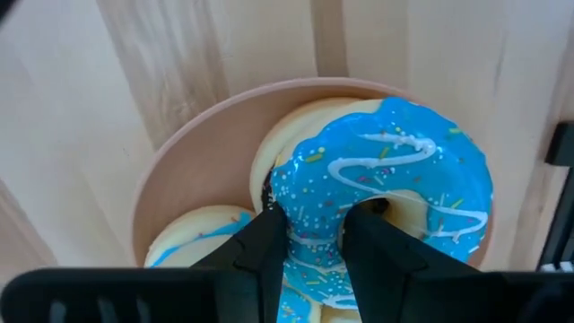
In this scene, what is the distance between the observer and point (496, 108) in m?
0.147

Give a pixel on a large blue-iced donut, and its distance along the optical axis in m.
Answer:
(404, 170), 0.088 m

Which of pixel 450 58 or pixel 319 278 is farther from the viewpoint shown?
pixel 450 58

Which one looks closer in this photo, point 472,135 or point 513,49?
point 513,49

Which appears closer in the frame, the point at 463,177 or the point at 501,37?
the point at 463,177

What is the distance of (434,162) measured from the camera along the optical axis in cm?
8.7

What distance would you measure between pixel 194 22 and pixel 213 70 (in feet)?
0.068

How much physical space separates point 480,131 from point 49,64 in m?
0.211

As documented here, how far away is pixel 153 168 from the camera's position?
0.495ft

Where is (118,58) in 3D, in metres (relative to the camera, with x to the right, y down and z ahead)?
(-0.076, -0.047, 0.128)

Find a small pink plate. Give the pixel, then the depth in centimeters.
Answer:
[194,161], 15.0 centimeters

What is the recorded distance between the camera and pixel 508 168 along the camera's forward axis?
16.5cm

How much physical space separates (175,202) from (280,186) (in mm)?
87

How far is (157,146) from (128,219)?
0.053 metres

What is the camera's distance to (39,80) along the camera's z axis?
13.1 centimetres

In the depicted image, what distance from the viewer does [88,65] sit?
12.9cm

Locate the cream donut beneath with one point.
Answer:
(279, 143)

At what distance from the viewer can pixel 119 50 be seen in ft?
0.415

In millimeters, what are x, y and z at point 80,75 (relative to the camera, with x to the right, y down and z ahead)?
(-95, -40, 131)

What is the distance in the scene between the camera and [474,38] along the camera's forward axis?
0.131 m
